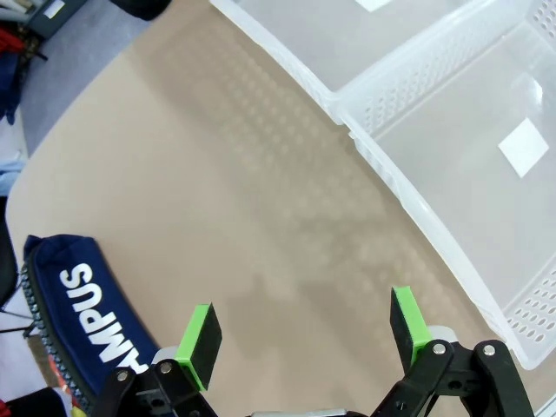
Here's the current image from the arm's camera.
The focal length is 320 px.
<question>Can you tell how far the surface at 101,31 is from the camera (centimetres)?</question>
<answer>158.6 centimetres.</answer>
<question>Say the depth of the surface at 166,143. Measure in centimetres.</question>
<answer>29.1 centimetres.</answer>
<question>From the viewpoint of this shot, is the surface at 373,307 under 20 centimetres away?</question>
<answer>No.</answer>
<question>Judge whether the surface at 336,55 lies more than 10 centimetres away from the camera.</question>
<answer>Yes.</answer>
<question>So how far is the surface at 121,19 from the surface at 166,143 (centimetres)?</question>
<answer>193.9 centimetres.</answer>
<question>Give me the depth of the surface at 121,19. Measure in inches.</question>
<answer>61.1 inches.</answer>
